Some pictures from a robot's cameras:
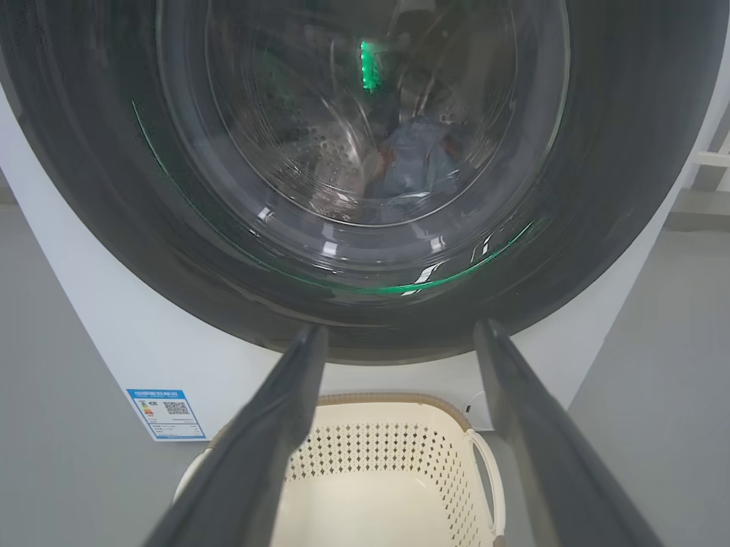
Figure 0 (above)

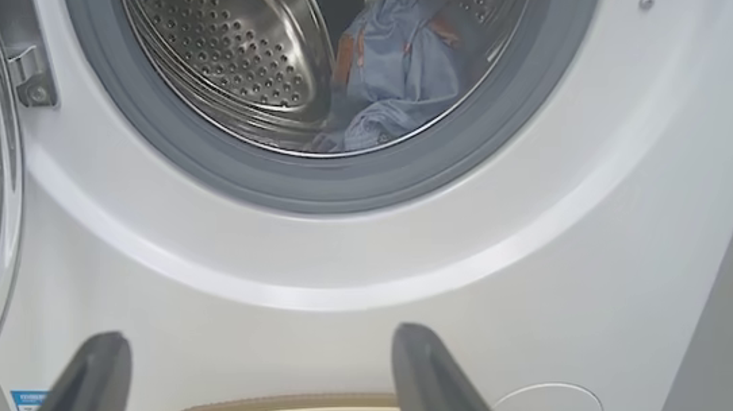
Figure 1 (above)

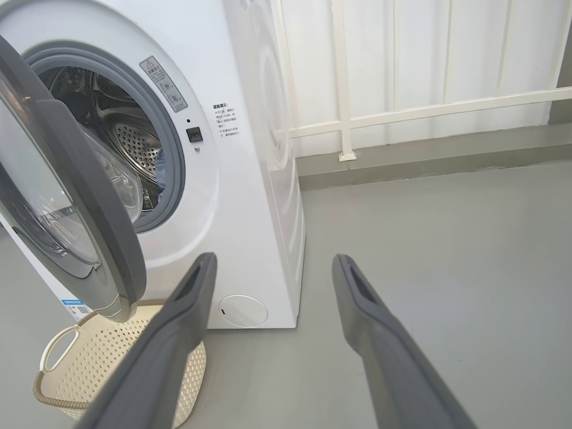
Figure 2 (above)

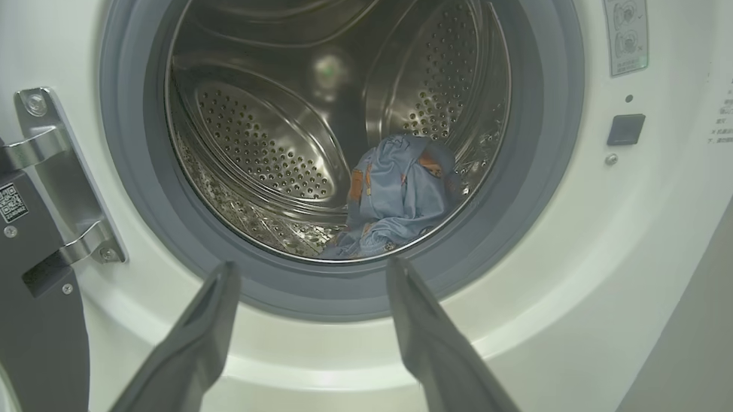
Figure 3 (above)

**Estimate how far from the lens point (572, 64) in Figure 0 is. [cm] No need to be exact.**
23 centimeters

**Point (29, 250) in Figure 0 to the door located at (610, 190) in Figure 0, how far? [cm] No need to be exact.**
108 centimeters

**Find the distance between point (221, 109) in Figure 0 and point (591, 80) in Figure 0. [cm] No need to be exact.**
28 centimeters

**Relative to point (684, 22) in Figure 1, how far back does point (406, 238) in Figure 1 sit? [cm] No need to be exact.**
7 centimeters

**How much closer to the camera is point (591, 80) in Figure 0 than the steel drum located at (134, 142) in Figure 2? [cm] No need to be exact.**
54 centimeters

